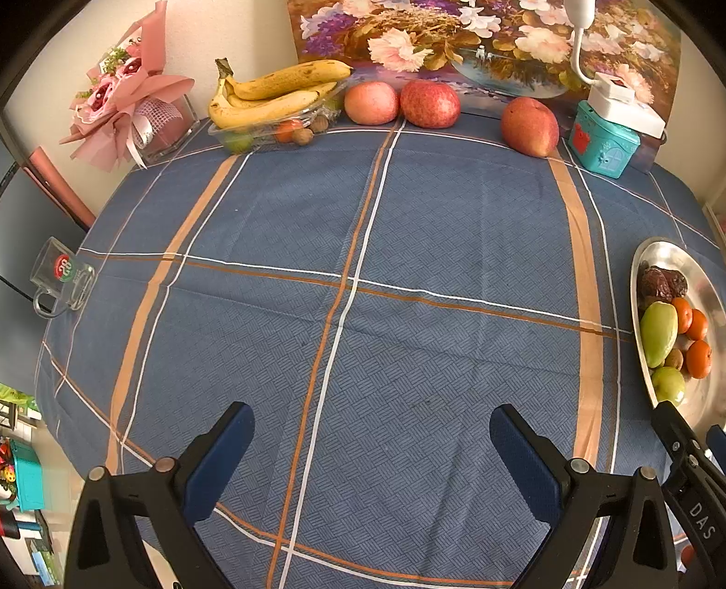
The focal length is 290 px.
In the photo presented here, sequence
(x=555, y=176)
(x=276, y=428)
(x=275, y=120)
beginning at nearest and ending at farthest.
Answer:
(x=276, y=428), (x=555, y=176), (x=275, y=120)

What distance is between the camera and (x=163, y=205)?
32.9 centimetres

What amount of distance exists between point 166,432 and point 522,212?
1.234 ft

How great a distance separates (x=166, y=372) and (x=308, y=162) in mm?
266

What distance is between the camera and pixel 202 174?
0.342 metres

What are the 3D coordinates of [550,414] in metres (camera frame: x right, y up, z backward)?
(0.130, -0.080, -0.151)

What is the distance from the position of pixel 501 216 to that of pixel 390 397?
0.182 metres

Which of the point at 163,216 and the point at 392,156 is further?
the point at 163,216

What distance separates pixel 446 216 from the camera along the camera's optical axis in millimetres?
235

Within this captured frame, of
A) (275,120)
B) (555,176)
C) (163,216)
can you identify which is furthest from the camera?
(163,216)

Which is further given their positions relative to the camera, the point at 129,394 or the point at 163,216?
the point at 163,216

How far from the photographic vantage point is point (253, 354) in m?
0.202

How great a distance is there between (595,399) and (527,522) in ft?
0.337

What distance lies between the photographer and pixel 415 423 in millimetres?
165

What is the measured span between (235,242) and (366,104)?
0.226 metres

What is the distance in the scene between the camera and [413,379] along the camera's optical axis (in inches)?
7.05

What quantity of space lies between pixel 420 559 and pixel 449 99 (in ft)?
1.428

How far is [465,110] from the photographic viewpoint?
0.322m

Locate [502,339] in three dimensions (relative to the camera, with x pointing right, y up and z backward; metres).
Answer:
(0.098, -0.031, -0.182)

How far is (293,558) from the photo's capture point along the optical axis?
0.126 metres

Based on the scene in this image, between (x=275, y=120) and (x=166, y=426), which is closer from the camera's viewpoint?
(x=166, y=426)

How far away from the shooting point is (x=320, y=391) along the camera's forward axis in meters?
0.183

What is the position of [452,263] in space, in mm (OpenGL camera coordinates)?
(70, 25, -214)
